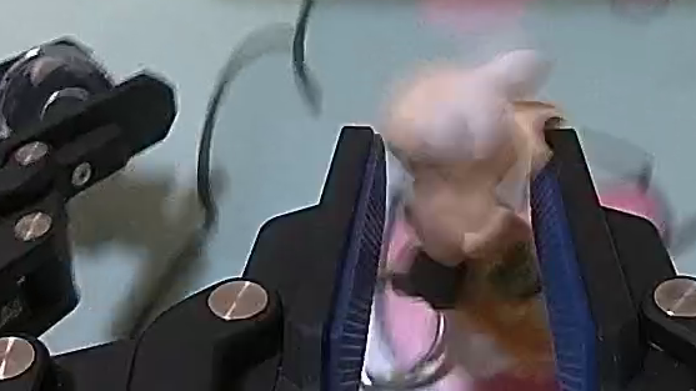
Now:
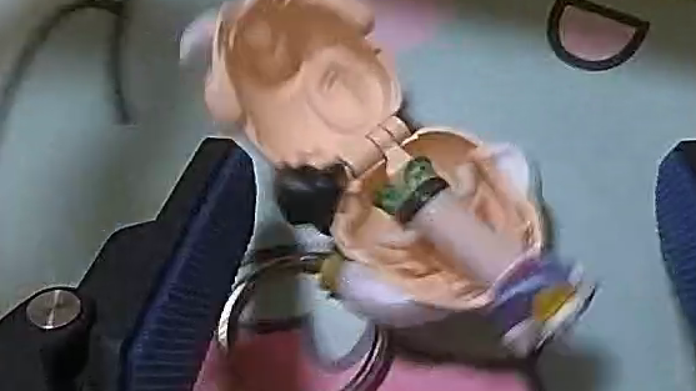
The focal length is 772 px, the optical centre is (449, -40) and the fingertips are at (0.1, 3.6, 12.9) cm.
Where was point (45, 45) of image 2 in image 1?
[234, 82]
